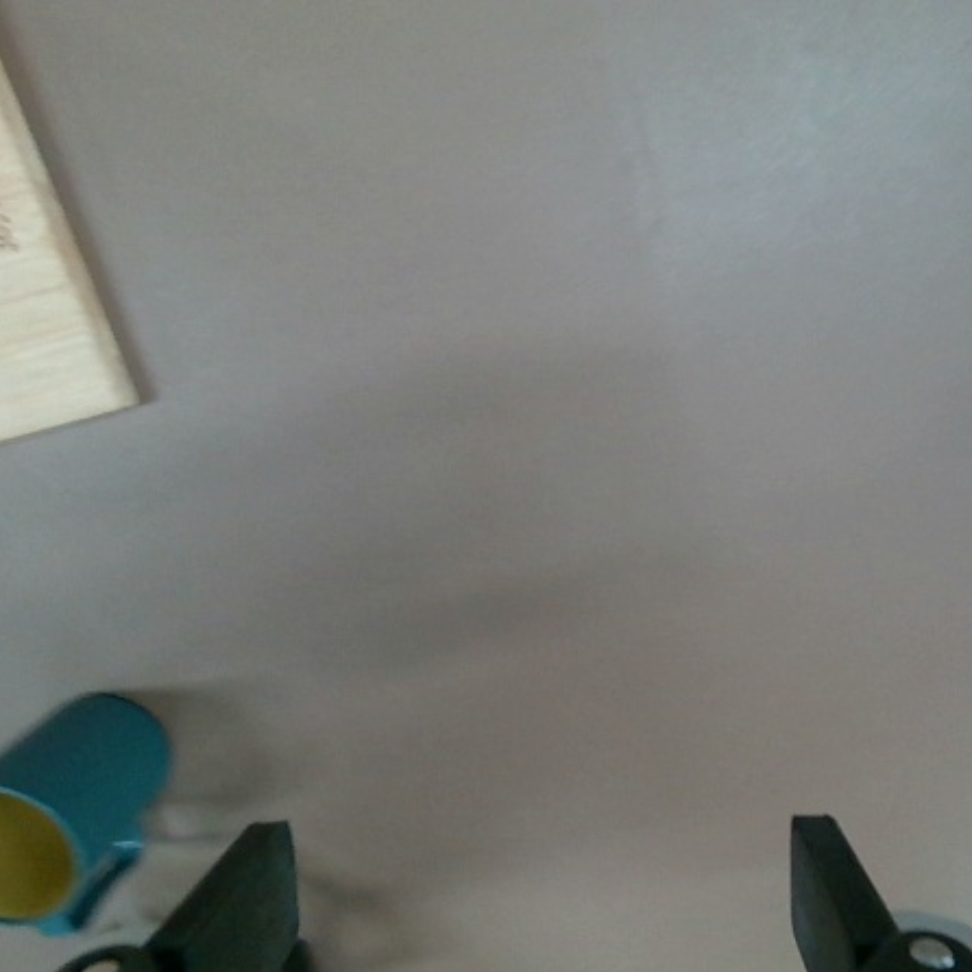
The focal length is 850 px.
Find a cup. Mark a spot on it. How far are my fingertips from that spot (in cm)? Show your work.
Where the fingertips would meet: at (544, 833), depth ≈ 16.4 cm
Cup: at (25, 844), depth ≈ 45.5 cm
Forward = object depth - fingertip depth = 45.5 - 16.4 = 29.1 cm
Right of the fingertips ≈ -30.3 cm
Down from the fingertips ≈ 11.4 cm
Distance = √(forward² + right² + down²) = √(29.1² + (-30.3)² + 11.4²) = 43.5 cm
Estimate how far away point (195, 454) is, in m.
0.447
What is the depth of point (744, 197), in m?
0.406
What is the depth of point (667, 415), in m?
0.437
